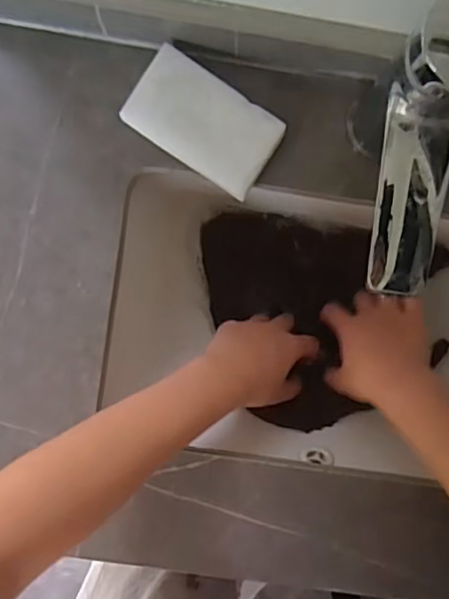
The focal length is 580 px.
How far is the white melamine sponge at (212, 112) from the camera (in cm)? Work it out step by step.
Edge pixels: (140, 78), (267, 163)
True size ≈ 10.9 cm
Size in the image = √((267 − 140)² + (163 − 78)²) = 153 px
Distance = focal length × true size / size in the image = 580 × 10.9 / 153 = 41.3 cm
